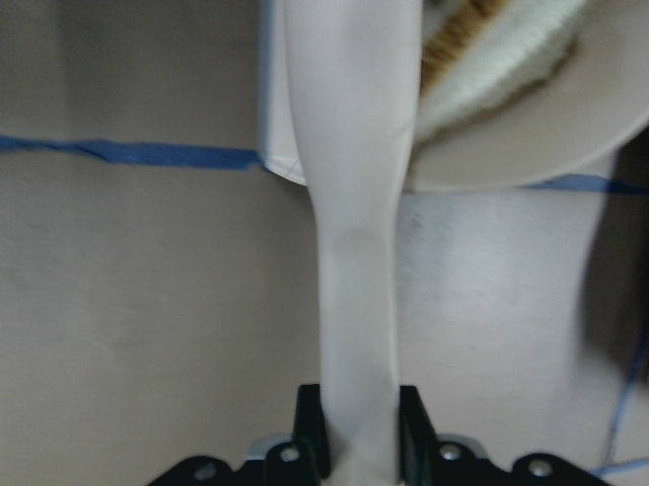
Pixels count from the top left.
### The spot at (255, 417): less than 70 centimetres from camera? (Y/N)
Y

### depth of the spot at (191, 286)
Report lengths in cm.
23.2

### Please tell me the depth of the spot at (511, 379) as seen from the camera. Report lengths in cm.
33.2

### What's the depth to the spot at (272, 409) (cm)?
27.5

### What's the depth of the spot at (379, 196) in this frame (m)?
0.143

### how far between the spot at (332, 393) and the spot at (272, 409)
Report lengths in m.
0.152

